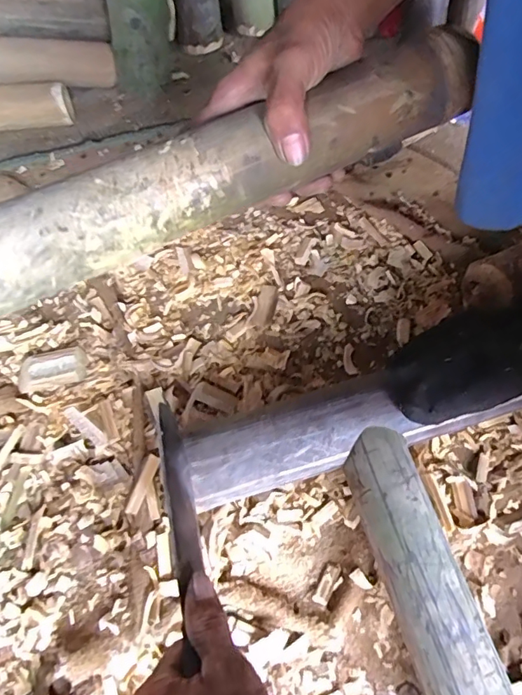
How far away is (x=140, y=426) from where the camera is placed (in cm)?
49.4

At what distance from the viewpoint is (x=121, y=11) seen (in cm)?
58.0

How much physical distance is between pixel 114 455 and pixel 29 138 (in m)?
0.452

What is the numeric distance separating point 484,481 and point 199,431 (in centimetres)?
28.0

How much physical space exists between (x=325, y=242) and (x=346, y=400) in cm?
23.5

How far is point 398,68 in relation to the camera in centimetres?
32.3

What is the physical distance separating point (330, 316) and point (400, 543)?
9.83 inches

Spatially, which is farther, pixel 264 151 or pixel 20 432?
pixel 20 432

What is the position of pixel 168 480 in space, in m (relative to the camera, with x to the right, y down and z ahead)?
(-0.071, 0.101, 0.391)

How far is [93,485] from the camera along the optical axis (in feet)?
1.539

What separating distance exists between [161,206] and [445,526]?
36.7 cm

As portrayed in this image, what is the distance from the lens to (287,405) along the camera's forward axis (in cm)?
44.5

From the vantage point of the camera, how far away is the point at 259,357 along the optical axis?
0.528m

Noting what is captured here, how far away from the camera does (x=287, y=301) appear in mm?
561

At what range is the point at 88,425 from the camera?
1.617ft

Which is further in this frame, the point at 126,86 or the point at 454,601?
the point at 126,86

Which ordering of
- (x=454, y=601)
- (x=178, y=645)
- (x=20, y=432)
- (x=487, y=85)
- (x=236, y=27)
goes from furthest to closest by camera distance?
(x=236, y=27) > (x=20, y=432) > (x=454, y=601) > (x=178, y=645) > (x=487, y=85)

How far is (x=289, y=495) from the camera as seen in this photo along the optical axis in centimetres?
46.8

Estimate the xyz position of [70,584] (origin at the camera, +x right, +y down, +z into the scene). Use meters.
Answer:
(-0.163, 0.202, 0.444)

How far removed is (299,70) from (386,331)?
32.0 centimetres

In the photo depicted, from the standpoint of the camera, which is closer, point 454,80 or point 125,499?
point 454,80

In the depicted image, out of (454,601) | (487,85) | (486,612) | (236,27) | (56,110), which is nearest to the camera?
(487,85)

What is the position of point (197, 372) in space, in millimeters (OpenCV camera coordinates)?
(-66, 25, 523)
